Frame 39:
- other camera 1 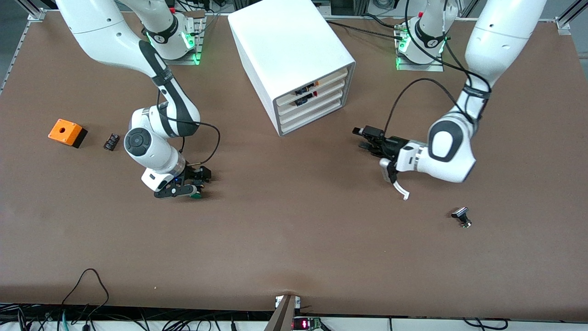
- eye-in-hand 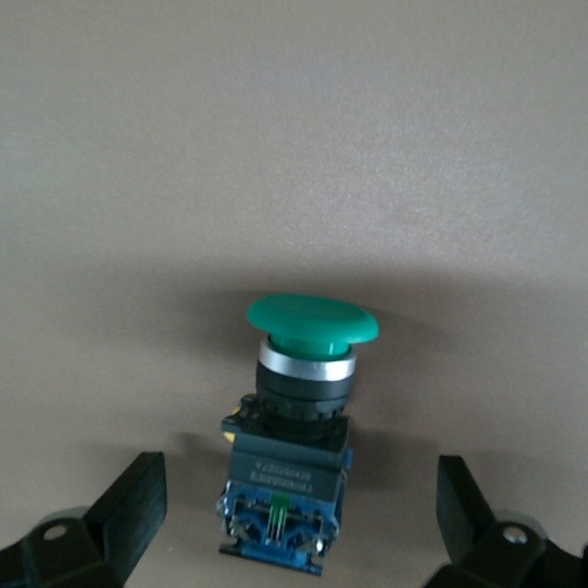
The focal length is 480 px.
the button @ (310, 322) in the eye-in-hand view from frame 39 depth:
0.14 m
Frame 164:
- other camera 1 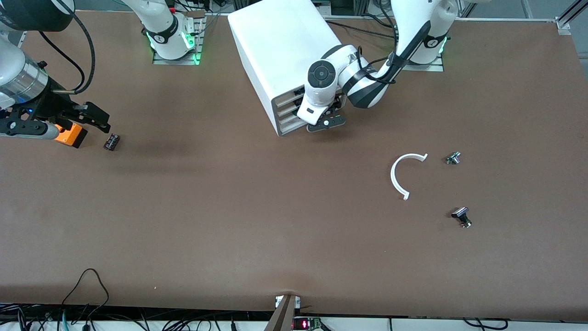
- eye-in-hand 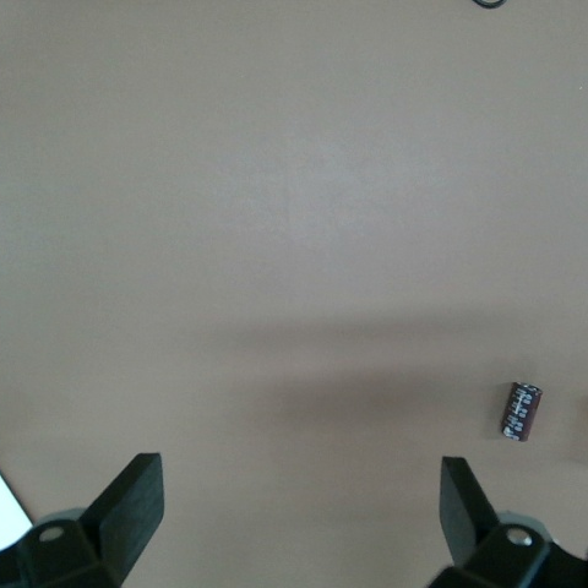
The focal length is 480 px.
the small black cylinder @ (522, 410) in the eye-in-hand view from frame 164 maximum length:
0.06 m
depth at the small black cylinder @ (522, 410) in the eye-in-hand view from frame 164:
0.53 m
